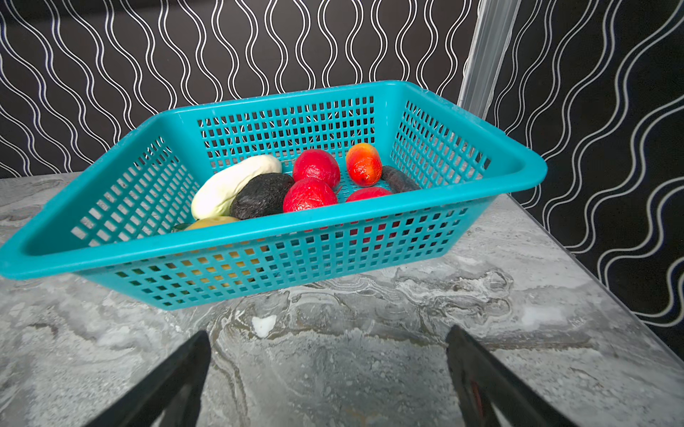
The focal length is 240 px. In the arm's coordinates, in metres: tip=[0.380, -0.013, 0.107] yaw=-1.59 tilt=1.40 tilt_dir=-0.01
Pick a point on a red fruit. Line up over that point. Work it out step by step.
Red fruit: pixel (316, 168)
Where the gripper would land: (337, 421)
Offset right in the image ≈ -0.014 m
Offset up in the image ≈ 0.207 m
Image right, in the arm's axes = (cos(yaw), sin(yaw)) = (cos(-1.59), sin(-1.59)) = (-0.019, -1.000)
Image up, in the arm's axes = (-sin(yaw), cos(yaw)) = (1.000, -0.019)
Move = offset right × image right + offset up × image up = -0.014 × (-0.019, -1.000) + 0.207 × (1.000, -0.019) = (0.207, 0.010) m
New position = tip + move = (0.380, -0.013) + (0.207, 0.010) = (0.587, -0.003) m
Length of the move = √(0.207² + 0.010²) = 0.207 m
Already lined up (within 0.02 m)? 0.207 ≥ 0.02, so no
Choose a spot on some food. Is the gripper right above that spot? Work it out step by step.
Food: pixel (308, 196)
Where the gripper would land: (337, 421)
Offset right in the image ≈ -0.020 m
Offset up in the image ≈ 0.148 m
Image right, in the arm's axes = (cos(yaw), sin(yaw)) = (cos(-1.59), sin(-1.59)) = (-0.019, -1.000)
Image up, in the arm's axes = (-sin(yaw), cos(yaw)) = (1.000, -0.019)
Move = offset right × image right + offset up × image up = -0.020 × (-0.019, -1.000) + 0.148 × (1.000, -0.019) = (0.148, 0.017) m
New position = tip + move = (0.380, -0.013) + (0.148, 0.017) = (0.528, 0.004) m
Length of the move = √(0.148² + 0.017²) = 0.149 m
Lined up (within 0.02 m)? 0.149 ≥ 0.02, so no
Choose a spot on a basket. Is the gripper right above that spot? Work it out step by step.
Basket: pixel (258, 236)
Where the gripper would land: (337, 421)
Offset right in the image ≈ -0.038 m
Offset up in the image ≈ 0.053 m
Image right, in the arm's axes = (cos(yaw), sin(yaw)) = (cos(-1.59), sin(-1.59)) = (-0.019, -1.000)
Image up, in the arm's axes = (-sin(yaw), cos(yaw)) = (1.000, -0.019)
Move = offset right × image right + offset up × image up = -0.038 × (-0.019, -1.000) + 0.053 × (1.000, -0.019) = (0.054, 0.037) m
New position = tip + move = (0.380, -0.013) + (0.054, 0.037) = (0.434, 0.024) m
Length of the move = √(0.054² + 0.037²) = 0.065 m
Lined up (within 0.02 m)? 0.065 ≥ 0.02, so no
